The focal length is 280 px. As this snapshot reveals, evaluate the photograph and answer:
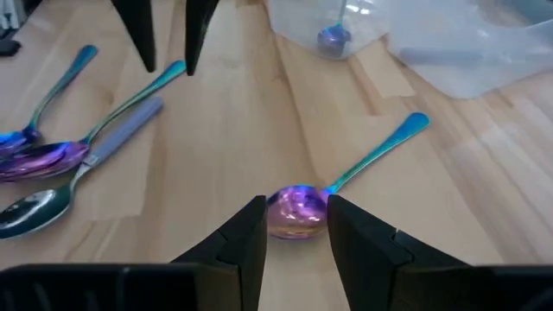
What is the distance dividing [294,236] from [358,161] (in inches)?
4.00

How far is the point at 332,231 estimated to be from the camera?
0.329 ft

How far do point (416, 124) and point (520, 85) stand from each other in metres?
0.163

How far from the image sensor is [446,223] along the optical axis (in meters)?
0.216

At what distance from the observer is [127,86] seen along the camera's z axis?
0.305 meters

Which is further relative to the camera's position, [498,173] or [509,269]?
[498,173]

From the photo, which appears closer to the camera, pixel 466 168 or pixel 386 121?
pixel 466 168

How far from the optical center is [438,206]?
224mm

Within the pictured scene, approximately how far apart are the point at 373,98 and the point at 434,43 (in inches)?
5.12

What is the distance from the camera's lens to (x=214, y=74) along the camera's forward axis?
0.323m

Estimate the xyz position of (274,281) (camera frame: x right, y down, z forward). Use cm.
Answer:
(0.0, 8.4, 19.0)

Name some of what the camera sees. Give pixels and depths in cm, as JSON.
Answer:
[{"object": "iridescent spoon", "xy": [297, 210], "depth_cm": 18.6}]

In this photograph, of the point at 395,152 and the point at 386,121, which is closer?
the point at 395,152

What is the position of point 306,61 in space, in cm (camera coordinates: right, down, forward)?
(3.8, -11.6, 34.3)

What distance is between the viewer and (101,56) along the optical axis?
0.340 metres

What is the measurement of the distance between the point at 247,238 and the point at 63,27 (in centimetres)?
46.4

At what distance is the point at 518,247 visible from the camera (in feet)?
0.671

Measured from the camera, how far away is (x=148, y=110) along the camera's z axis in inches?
10.87
